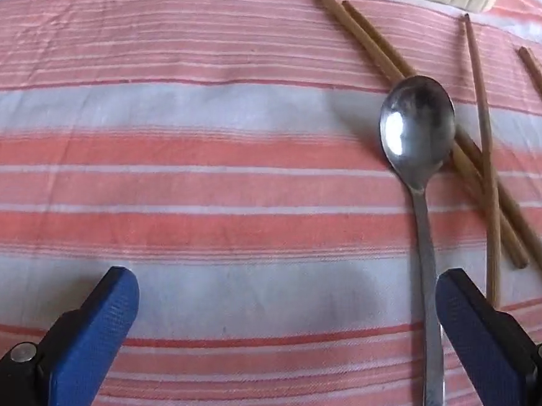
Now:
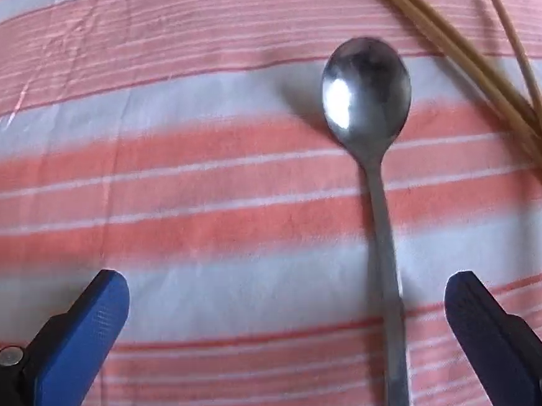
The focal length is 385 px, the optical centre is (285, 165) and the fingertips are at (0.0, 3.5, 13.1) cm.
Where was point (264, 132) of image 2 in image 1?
[212, 145]
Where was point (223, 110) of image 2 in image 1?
[175, 119]
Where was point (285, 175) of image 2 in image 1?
[229, 188]
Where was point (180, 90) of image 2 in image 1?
[137, 94]
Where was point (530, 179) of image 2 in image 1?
[470, 220]
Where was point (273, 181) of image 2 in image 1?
[219, 192]
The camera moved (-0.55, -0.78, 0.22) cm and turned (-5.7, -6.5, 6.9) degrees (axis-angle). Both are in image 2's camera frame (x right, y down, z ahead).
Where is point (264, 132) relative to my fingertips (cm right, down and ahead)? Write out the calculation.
Match in image 1: (212, 145)
Lens distortion: small
With the camera's turn undone = (212, 145) rotated by (5.7, 6.5, -6.9) degrees = (252, 113)
Disparity in y = 113 − 132 = -19 px
Pixels from centre = 113 − 165 = -52 px
Depth = (focal length × move down − pixels from centre × move ahead) ÷ disparity = (385 × (-0.78) − (-52) × 0.22) ÷ (-19) = (-300.3 − (-11.44)) ÷ (-19) = -288.86 ÷ (-19) = 15.2 cm
Right of the camera = (x − centre x) × depth ÷ focal length = (264 − 285) × 15.2 ÷ 385 = -0.8 cm
Down from the camera = (y − centre y) × depth ÷ focal length = (132 − 165) × 15.2 ÷ 385 = -1.3 cm
From the fingertips = (right, down, depth) − fingertips = (-0.8, -1.3, 15.2) − (0.0, 3.5, 13.1) = (-0.8, -4.8, 2.1) cm
If I closed now, would that point be between the fingertips? no
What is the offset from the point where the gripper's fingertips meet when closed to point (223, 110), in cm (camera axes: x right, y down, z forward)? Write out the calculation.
Match in image 1: (175, 119)
Lens distortion: small
With the camera's turn undone = (175, 119) rotated by (5.7, 6.5, -6.9) degrees = (213, 92)
Disparity in y = 92 − 110 = -18 px
Pixels from centre = 92 − 165 = -73 px
Depth = (focal length × move down − pixels from centre × move ahead) ÷ disparity = (385 × (-0.78) − (-73) × 0.22) ÷ (-18) = (-300.3 − (-16.06)) ÷ (-18) = -284.24 ÷ (-18) = 15.8 cm
Right of the camera = (x − centre x) × depth ÷ focal length = (223 − 285) × 15.8 ÷ 385 = -2.5 cm
Down from the camera = (y − centre y) × depth ÷ focal length = (110 − 165) × 15.8 ÷ 385 = -2.3 cm
From the fingertips = (right, down, depth) − fingertips = (-2.5, -2.3, 15.8) − (0.0, 3.5, 13.1) = (-2.5, -5.8, 2.7) cm
If I closed now, would that point be between the fingertips? no
